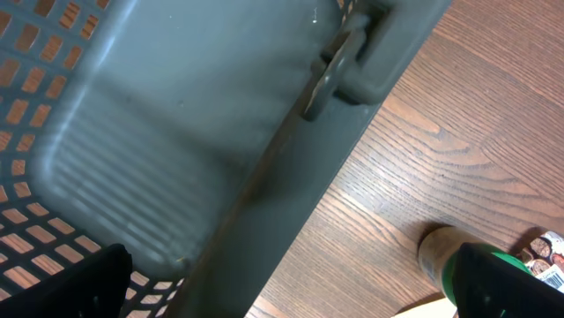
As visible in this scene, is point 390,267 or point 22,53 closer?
point 22,53

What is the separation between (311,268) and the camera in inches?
13.45

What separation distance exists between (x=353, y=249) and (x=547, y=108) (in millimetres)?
263

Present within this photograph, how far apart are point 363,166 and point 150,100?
0.828 ft

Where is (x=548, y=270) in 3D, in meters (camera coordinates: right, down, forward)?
(0.293, 0.121, 0.312)

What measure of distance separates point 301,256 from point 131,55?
301mm

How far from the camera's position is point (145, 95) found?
0.318 metres

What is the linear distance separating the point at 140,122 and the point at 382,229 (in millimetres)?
302

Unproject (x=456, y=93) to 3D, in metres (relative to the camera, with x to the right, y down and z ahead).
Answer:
(0.196, -0.075, 0.318)

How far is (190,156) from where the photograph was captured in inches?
12.56

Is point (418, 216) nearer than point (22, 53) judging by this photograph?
No

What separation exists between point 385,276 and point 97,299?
12.72 inches

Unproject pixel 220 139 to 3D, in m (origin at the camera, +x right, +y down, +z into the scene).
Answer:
(-0.068, -0.023, 0.315)

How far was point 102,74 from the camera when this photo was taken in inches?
12.58

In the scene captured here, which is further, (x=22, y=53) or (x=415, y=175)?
(x=415, y=175)

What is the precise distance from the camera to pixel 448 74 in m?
0.318

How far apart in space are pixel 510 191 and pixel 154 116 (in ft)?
1.335

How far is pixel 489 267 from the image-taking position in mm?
76

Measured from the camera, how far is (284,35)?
303mm

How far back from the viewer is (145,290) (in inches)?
11.42

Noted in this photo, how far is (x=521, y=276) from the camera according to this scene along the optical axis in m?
0.068
